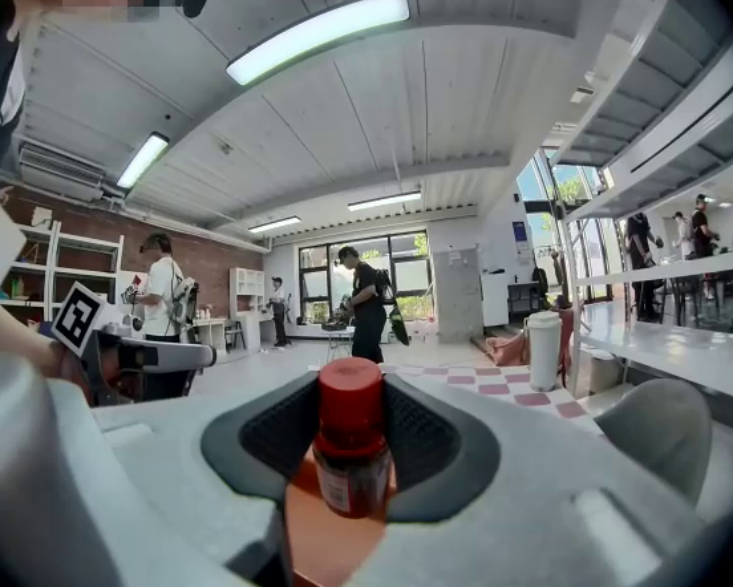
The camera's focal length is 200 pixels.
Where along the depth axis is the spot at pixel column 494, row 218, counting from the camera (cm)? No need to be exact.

approx. 388 cm

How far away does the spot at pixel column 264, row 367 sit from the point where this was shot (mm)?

approx. 2963 mm

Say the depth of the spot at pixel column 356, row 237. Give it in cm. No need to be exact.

approx. 454 cm

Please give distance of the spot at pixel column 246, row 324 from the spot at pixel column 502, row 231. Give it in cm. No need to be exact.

approx. 599 cm

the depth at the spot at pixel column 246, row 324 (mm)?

approx. 4007 mm

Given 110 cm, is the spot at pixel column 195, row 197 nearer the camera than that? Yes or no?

no

